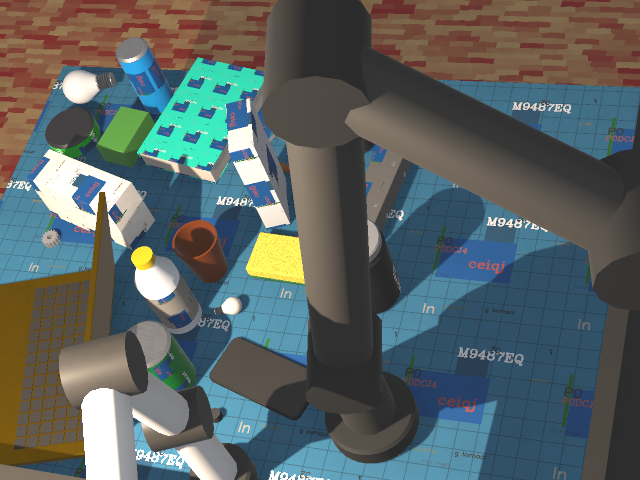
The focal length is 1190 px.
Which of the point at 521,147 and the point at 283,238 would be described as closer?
the point at 521,147

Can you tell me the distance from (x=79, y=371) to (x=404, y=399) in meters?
0.503

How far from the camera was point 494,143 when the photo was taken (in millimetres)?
944

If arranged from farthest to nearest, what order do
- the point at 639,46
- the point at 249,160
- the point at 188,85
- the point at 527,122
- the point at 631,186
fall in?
the point at 639,46
the point at 188,85
the point at 527,122
the point at 249,160
the point at 631,186

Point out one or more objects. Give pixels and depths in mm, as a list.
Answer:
- box (257, 163): 1644 mm
- block (125, 136): 1892 mm

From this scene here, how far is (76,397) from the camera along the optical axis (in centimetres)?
116.8

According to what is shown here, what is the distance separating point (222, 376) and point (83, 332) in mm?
235

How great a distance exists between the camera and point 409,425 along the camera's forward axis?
1.503 m

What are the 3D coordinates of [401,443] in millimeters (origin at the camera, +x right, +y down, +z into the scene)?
(102, 256, 1502)

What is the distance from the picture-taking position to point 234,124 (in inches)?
64.87

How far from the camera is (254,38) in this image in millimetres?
3225

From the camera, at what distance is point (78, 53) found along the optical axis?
336.4cm

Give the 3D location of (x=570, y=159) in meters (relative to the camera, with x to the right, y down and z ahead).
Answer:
(0.198, -0.064, 0.944)

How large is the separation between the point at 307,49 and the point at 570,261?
774 mm

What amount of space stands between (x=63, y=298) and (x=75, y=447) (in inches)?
9.84

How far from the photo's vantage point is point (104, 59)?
332.4 cm

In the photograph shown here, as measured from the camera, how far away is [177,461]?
5.228 feet

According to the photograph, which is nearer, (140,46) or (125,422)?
(125,422)
